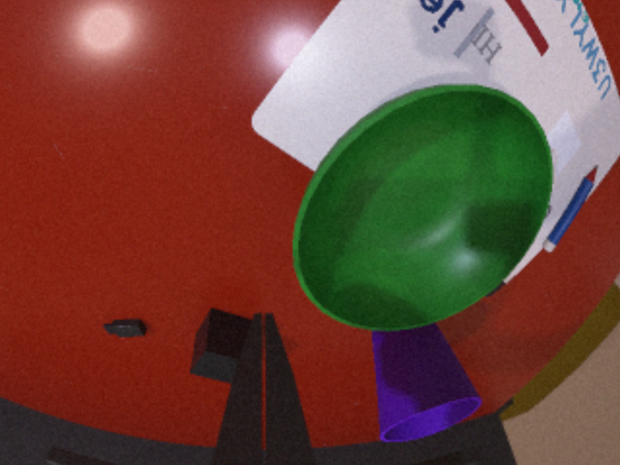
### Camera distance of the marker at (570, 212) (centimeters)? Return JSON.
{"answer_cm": 24.9}

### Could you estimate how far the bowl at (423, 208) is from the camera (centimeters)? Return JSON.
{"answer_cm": 22.6}

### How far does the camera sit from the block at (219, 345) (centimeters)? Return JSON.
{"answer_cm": 24.5}

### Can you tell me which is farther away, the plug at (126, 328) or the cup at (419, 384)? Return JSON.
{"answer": "plug"}

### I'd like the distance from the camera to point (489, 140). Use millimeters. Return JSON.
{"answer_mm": 183}

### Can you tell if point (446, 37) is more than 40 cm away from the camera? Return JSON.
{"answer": false}

